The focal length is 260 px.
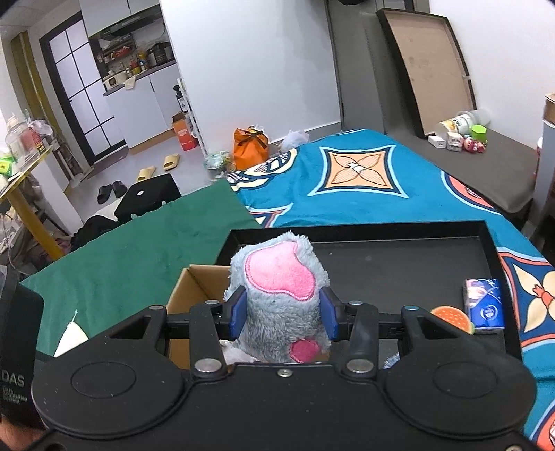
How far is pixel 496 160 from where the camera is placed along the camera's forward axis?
519mm

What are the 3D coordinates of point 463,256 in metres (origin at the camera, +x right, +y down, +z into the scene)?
(0.262, 0.042, 0.315)

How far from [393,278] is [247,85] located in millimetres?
1391

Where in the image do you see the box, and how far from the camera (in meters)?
[194, 288], 0.291 meters

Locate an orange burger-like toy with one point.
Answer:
[451, 317]

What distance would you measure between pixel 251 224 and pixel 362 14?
2.181 feet

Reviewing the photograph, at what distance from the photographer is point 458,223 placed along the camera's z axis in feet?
1.064

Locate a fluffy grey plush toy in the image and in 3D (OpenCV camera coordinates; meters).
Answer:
[281, 288], at (-0.002, 0.030, 0.129)

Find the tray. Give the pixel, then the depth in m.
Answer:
(382, 267), 0.344 m

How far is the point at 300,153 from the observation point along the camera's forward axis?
0.609m

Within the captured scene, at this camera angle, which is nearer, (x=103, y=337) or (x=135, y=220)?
(x=103, y=337)

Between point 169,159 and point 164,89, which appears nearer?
point 169,159

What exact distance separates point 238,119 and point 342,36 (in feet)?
2.676

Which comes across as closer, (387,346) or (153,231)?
(387,346)

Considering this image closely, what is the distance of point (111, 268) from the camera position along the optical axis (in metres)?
0.466

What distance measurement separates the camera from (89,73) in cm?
191.9

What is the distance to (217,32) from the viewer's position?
1.068 metres

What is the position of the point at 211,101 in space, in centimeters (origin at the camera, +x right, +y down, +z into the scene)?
(-42.5, -72.8, 132.0)

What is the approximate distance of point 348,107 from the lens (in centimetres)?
154.2

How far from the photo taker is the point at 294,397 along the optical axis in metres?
0.047

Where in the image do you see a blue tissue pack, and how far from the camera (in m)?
(484,305), 0.237 m

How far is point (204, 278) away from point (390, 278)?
241 millimetres
